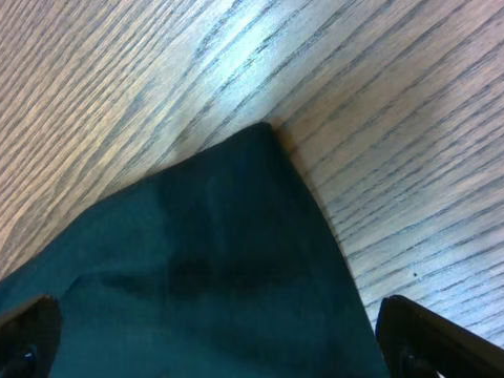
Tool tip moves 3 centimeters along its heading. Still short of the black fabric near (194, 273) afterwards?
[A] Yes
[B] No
[A] Yes
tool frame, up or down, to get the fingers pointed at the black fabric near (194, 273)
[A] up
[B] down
[B] down
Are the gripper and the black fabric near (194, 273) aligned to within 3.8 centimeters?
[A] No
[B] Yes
[A] No
